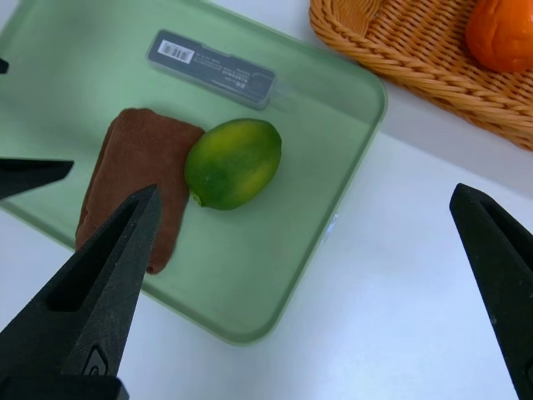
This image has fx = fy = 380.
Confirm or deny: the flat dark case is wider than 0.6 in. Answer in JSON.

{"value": true}

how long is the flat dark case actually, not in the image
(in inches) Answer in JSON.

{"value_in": 4.9}

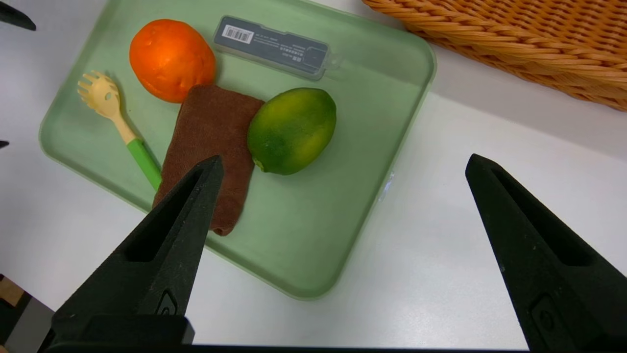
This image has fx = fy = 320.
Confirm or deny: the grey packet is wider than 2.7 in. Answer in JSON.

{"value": false}

